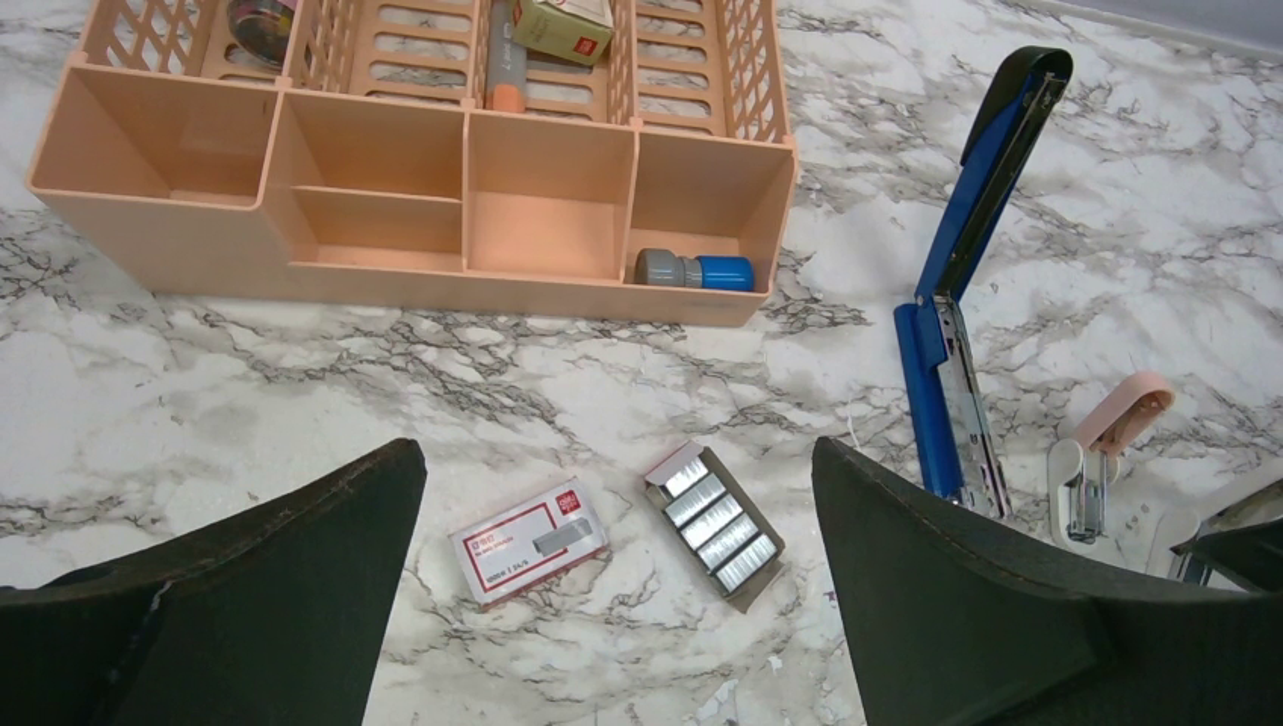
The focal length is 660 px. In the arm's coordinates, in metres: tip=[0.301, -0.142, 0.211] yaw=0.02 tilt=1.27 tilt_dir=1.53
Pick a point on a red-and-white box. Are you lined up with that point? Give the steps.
Red-and-white box: pixel (545, 536)
Going straight down, the gripper lands at: (550, 551)
Offset right in the image ≈ -0.003 m
Offset up in the image ≈ 0.008 m
Image right, in the arm's axes = (cos(yaw), sin(yaw)) = (cos(0.02), sin(0.02)) = (1.000, 0.020)
Image up, in the arm's axes = (-sin(yaw), cos(yaw)) = (-0.020, 1.000)
Move = offset right × image right + offset up × image up = -0.003 × (1.000, 0.020) + 0.008 × (-0.020, 1.000) = (-0.003, 0.008) m
Target = tip + move = (0.301, -0.142) + (-0.003, 0.008) = (0.298, -0.134) m
Length of the move = √((-0.003)² + 0.008²) = 0.009 m
Lined up (within 0.02 m)? 0.009 < 0.02, so yes
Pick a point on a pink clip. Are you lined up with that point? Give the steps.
Pink clip: pixel (1143, 397)
Going straight down, the gripper lands at: (550, 551)
Offset right in the image ≈ 0.319 m
Offset up in the image ≈ 0.084 m
Image right, in the arm's axes = (cos(yaw), sin(yaw)) = (cos(0.02), sin(0.02)) = (1.000, 0.020)
Image up, in the arm's axes = (-sin(yaw), cos(yaw)) = (-0.020, 1.000)
Move = offset right × image right + offset up × image up = 0.319 × (1.000, 0.020) + 0.084 × (-0.020, 1.000) = (0.317, 0.090) m
Target = tip + move = (0.301, -0.142) + (0.317, 0.090) = (0.618, -0.052) m
Length of the move = √(0.317² + 0.090²) = 0.330 m
Lined up (within 0.02 m)? 0.330 ≥ 0.02, so no
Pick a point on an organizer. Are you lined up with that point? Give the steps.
Organizer: pixel (336, 226)
Going straight down, the gripper lands at: (550, 551)
Offset right in the image ≈ -0.118 m
Offset up in the image ≈ 0.155 m
Image right, in the arm's axes = (cos(yaw), sin(yaw)) = (cos(0.02), sin(0.02)) = (1.000, 0.020)
Image up, in the arm's axes = (-sin(yaw), cos(yaw)) = (-0.020, 1.000)
Move = offset right × image right + offset up × image up = -0.118 × (1.000, 0.020) + 0.155 × (-0.020, 1.000) = (-0.121, 0.153) m
Target = tip + move = (0.301, -0.142) + (-0.121, 0.153) = (0.180, 0.011) m
Length of the move = √((-0.121)² + 0.153²) = 0.195 m
Lined up (within 0.02 m)? 0.195 ≥ 0.02, so no
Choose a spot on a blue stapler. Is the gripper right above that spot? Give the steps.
Blue stapler: pixel (1026, 89)
Going straight down, the gripper lands at: (550, 551)
Offset right in the image ≈ 0.212 m
Offset up in the image ≈ 0.211 m
Image right, in the arm's axes = (cos(yaw), sin(yaw)) = (cos(0.02), sin(0.02)) = (1.000, 0.020)
Image up, in the arm's axes = (-sin(yaw), cos(yaw)) = (-0.020, 1.000)
Move = offset right × image right + offset up × image up = 0.212 × (1.000, 0.020) + 0.211 × (-0.020, 1.000) = (0.208, 0.215) m
Target = tip + move = (0.301, -0.142) + (0.208, 0.215) = (0.509, 0.073) m
Length of the move = √(0.208² + 0.215²) = 0.299 m
Lined up (within 0.02 m)? 0.299 ≥ 0.02, so no
